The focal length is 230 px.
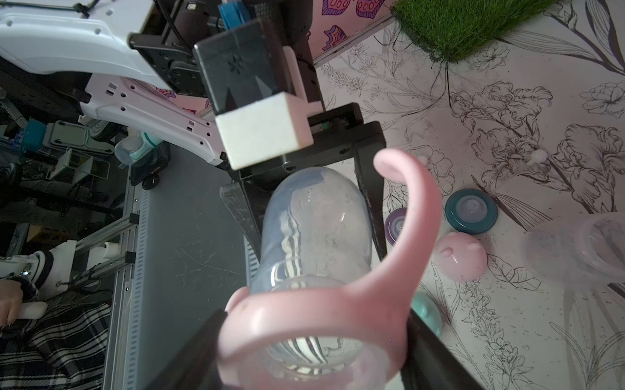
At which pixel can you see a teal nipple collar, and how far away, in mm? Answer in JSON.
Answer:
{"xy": [470, 210], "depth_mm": 347}

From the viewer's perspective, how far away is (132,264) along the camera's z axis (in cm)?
66.8

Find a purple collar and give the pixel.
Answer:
(396, 225)

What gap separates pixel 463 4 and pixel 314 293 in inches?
23.43

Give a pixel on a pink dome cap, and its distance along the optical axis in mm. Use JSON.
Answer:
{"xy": [462, 256], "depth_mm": 322}

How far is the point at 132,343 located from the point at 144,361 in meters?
0.063

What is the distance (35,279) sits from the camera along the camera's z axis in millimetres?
668

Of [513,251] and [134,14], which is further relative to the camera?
[513,251]

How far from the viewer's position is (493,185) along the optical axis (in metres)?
0.373

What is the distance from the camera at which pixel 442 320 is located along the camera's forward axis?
1.156 ft

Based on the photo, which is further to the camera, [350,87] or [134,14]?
[350,87]

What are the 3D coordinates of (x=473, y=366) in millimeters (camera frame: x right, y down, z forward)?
(220, 218, 324)

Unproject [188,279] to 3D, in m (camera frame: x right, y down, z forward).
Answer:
(-0.303, 0.193, 0.572)

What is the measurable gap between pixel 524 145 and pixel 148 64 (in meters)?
0.511

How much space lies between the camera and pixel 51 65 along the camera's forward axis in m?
0.242

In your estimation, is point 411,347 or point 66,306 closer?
point 411,347

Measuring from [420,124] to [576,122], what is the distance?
0.216m

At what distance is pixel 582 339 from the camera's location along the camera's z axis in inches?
11.45

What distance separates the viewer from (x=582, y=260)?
22.4 cm

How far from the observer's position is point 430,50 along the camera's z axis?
48.2 centimetres

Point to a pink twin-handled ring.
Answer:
(344, 310)
